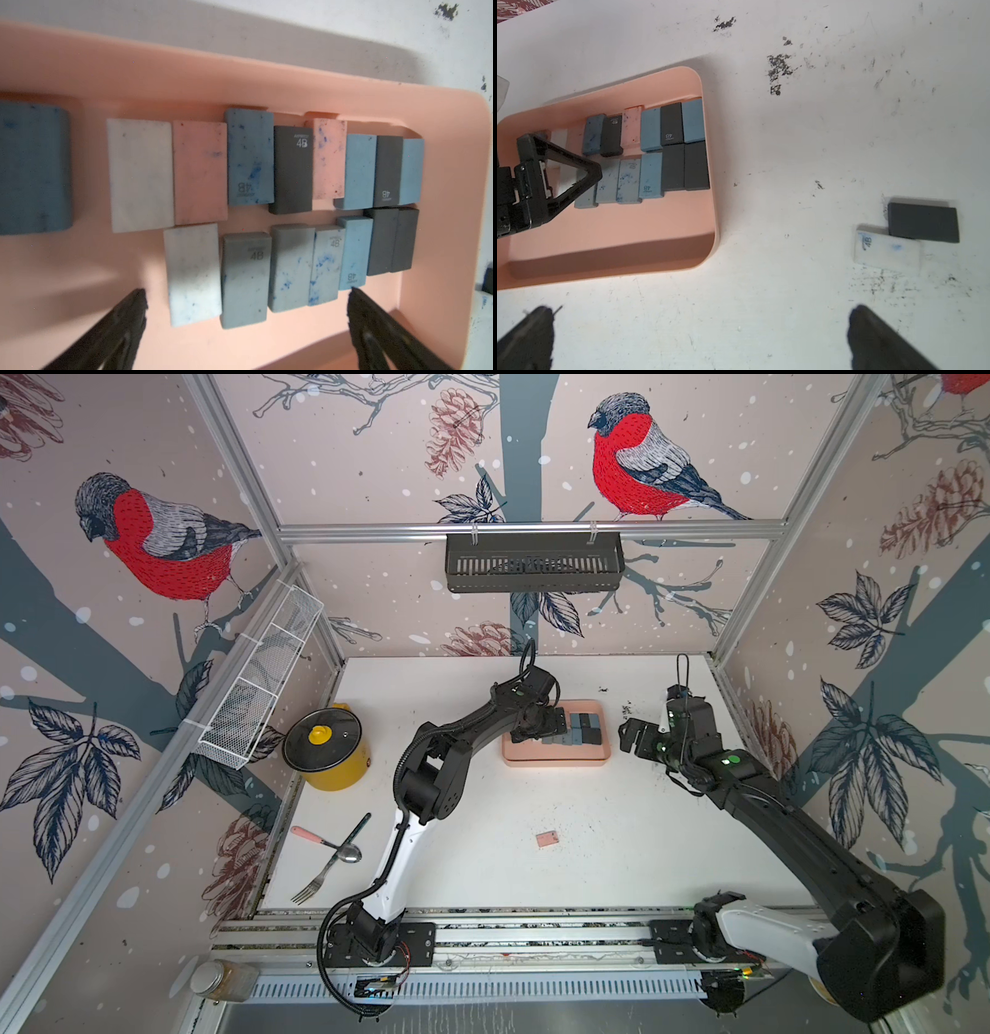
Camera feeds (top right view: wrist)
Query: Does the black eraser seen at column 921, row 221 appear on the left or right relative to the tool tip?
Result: right
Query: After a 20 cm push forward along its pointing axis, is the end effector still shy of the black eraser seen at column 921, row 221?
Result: No.
